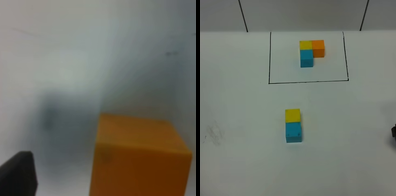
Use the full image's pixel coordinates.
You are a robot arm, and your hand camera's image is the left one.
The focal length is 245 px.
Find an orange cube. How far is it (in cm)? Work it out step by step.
Position in the image: (138, 159)
Endpoints: (94, 154), (190, 166)
Size in the image = sqrt((190 - 94)^2 + (166 - 154)^2) = 97 px
Physical size ≈ 3.7 cm
Depth = focal length * physical size / size in the image = 245 * 3.7 / 97 = 9.3 cm
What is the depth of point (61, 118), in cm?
12.7
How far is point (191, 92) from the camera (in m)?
0.125
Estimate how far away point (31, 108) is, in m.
0.126
